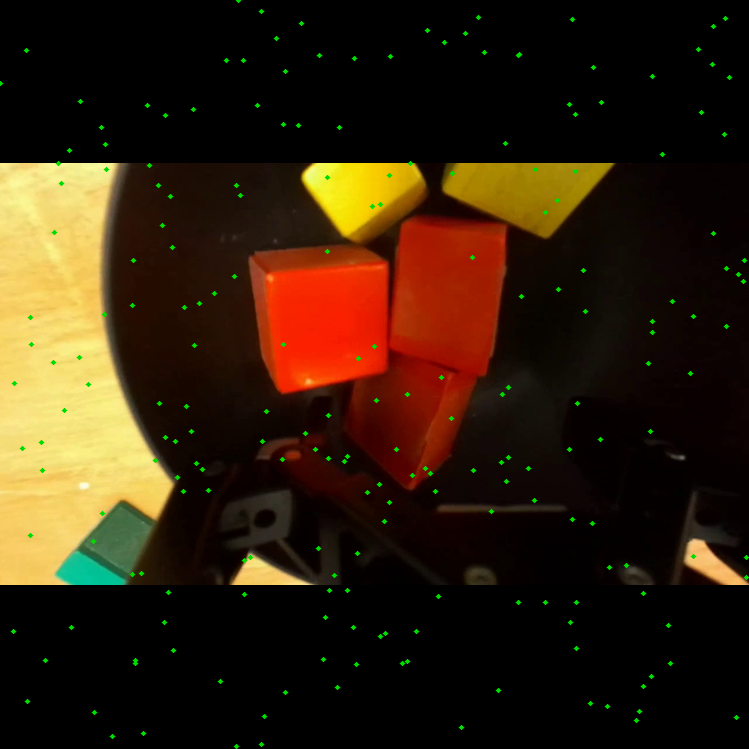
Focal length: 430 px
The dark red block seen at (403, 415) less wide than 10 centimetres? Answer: yes
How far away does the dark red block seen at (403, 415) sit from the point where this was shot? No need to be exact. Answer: ~14 centimetres
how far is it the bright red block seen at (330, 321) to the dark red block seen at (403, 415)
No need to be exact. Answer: ~4 centimetres
